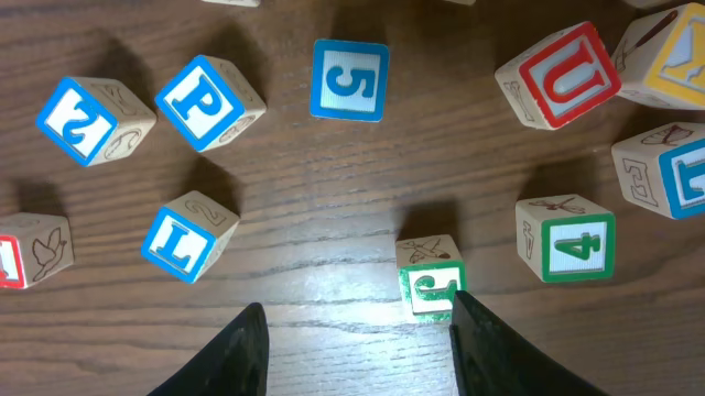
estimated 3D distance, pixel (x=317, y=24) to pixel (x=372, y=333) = 0.168 m.
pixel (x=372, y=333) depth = 0.207 m.
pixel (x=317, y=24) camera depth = 0.166 m.
